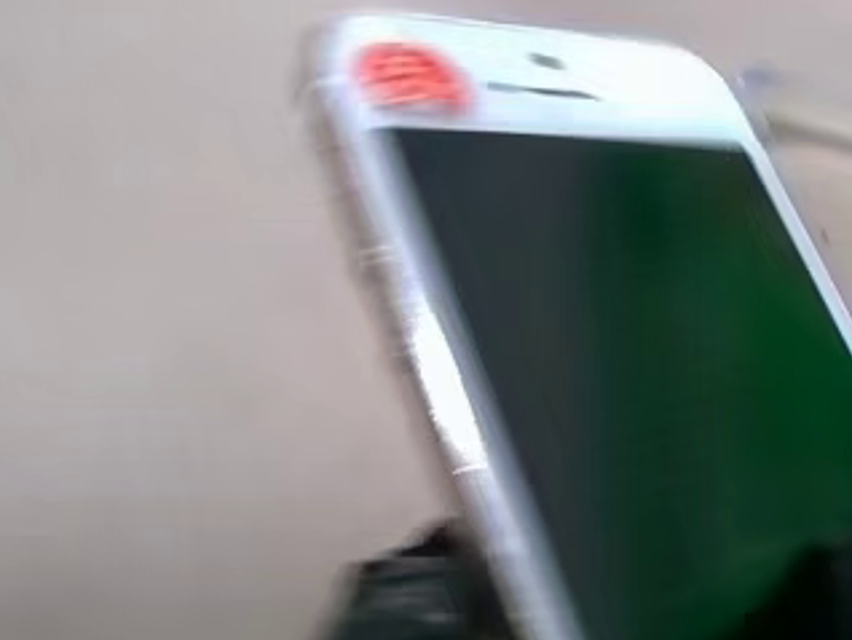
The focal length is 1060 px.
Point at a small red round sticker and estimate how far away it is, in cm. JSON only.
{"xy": [403, 76], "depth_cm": 10.8}
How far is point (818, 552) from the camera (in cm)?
10.1
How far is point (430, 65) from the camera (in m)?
0.110
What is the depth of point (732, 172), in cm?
12.6
